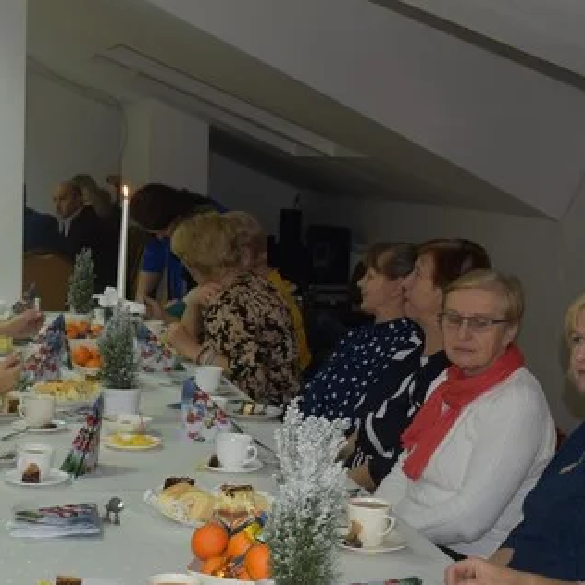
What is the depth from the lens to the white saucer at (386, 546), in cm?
260.3
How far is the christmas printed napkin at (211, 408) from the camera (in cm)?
363.3
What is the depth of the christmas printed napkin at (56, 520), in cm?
257.2
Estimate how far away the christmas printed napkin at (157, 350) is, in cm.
509.8
